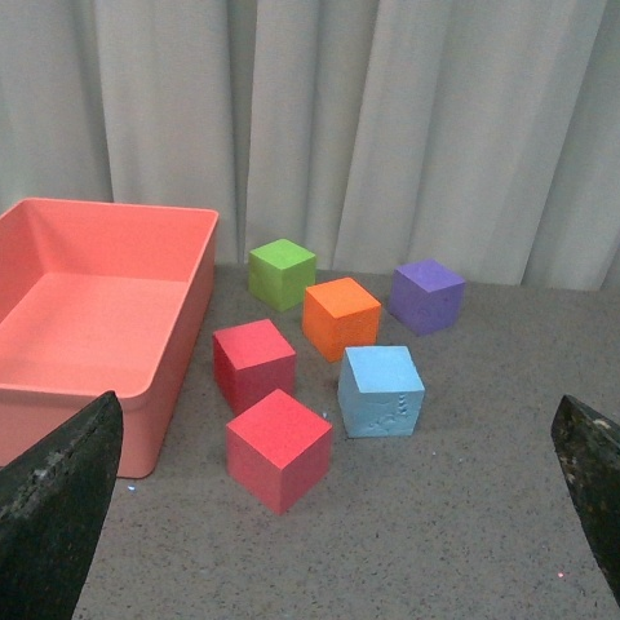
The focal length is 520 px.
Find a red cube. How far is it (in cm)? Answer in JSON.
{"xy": [279, 444], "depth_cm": 37.6}
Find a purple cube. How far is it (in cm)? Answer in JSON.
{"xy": [425, 293], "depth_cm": 57.1}
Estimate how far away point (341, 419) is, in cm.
48.2
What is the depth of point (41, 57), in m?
0.592
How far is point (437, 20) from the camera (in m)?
0.543
